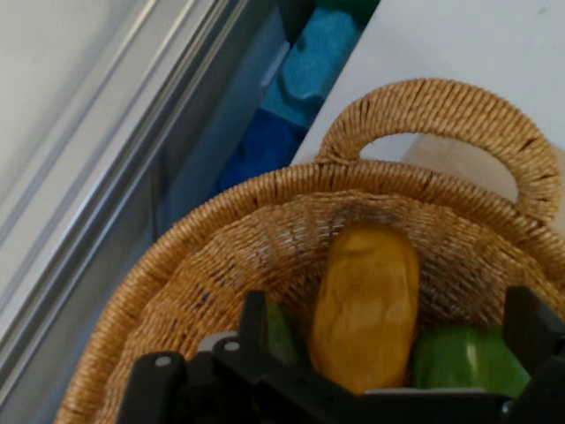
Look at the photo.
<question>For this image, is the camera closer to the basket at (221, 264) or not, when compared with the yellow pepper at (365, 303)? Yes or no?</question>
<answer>no</answer>
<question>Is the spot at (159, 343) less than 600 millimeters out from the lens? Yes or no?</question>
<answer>yes</answer>
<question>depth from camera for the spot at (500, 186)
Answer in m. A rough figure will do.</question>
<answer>0.34 meters.</answer>
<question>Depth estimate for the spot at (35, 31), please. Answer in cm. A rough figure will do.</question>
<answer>Looks like 41 centimeters.</answer>
